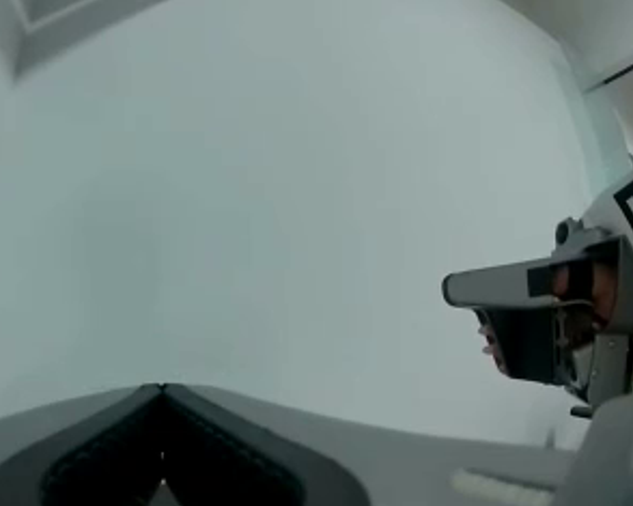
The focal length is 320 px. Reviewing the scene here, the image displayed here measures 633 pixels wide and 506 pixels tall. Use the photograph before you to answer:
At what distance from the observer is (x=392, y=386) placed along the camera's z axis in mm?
853

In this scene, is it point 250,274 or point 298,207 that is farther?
point 298,207

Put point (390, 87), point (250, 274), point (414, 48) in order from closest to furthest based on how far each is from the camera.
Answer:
point (250, 274) < point (390, 87) < point (414, 48)

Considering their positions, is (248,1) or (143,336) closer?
(143,336)

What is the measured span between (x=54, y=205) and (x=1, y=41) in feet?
1.360

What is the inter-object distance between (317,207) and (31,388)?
2.496ft

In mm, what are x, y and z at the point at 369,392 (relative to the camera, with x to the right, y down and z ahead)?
(142, 335, 817)

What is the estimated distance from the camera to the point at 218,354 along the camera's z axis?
0.653 metres

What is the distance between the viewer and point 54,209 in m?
0.509

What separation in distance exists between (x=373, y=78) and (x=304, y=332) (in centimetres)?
75.4

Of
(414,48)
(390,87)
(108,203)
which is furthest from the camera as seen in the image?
(414,48)

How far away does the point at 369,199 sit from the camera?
87.9 centimetres

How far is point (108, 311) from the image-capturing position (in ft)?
1.806

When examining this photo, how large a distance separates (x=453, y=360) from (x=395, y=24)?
107.9 centimetres

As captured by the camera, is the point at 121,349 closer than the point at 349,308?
Yes

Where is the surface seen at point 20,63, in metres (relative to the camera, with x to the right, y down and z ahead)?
(-0.669, -0.482, 0.479)

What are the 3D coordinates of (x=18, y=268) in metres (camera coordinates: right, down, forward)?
(-0.580, 0.043, 0.460)

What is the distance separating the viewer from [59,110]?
52.8 centimetres

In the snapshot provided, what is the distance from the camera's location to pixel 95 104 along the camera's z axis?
1.878 feet

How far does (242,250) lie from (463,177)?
0.765m

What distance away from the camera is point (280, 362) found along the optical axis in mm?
716

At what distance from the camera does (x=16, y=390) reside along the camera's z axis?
1.423ft

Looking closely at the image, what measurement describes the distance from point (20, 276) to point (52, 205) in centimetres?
17.1
